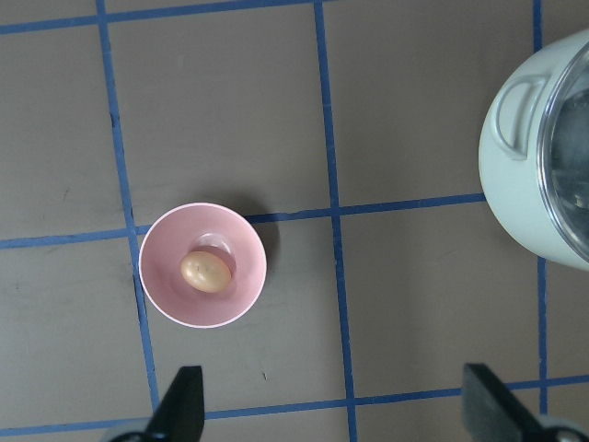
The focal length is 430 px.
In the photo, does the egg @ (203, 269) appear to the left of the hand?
Yep.
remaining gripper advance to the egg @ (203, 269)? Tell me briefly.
Around 12.2 inches to go.
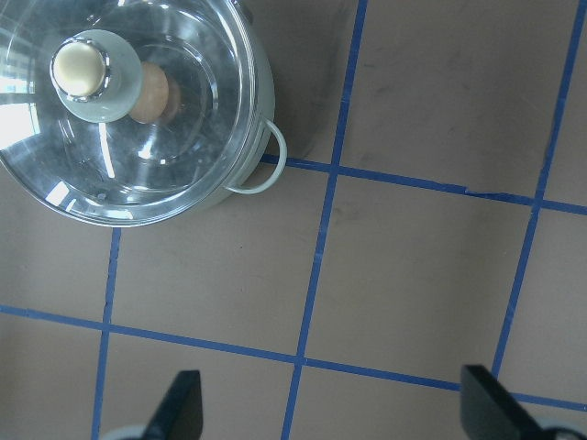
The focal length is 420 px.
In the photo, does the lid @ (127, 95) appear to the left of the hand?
Yep.
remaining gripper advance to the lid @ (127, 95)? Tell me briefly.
Around 6.8 inches to go.
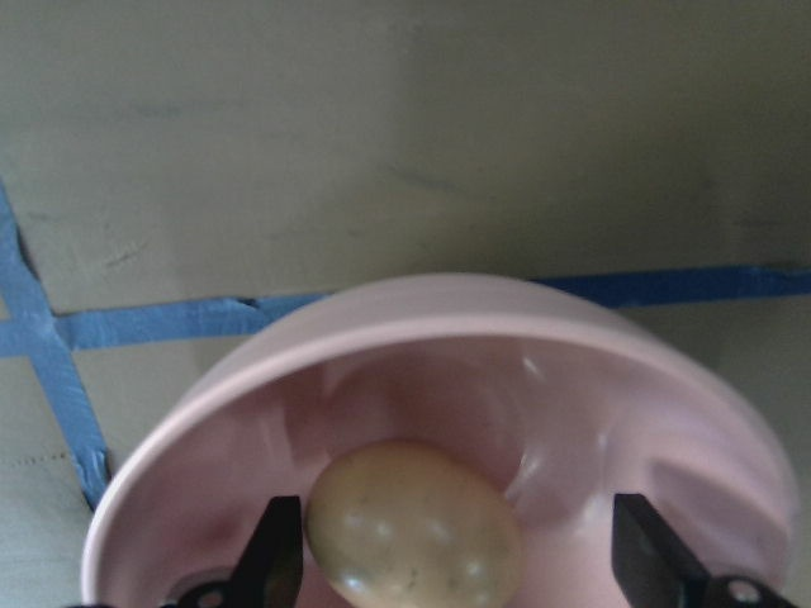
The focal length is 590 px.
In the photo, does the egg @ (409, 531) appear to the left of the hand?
Yep.
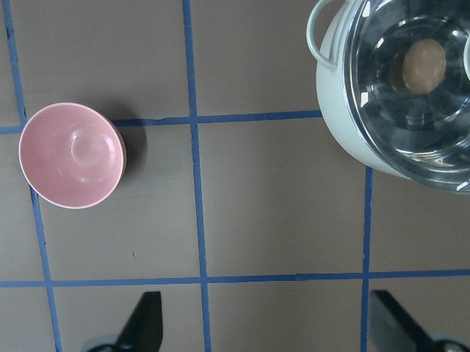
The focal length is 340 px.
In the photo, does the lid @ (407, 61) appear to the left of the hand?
Nope.
